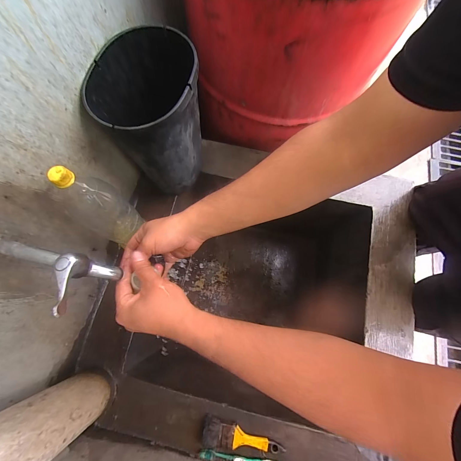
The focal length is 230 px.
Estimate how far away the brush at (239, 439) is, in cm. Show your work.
Edge pixels: (202, 432), (284, 448)
Physical span across the line of sight ≈ 18.9 cm
Apparent span = √((284 - 202)² + (448 - 432)²) = 84 px
Distance = focal length × physical span / apparent span = 230 × 18.9 / 84 = 51.8 cm
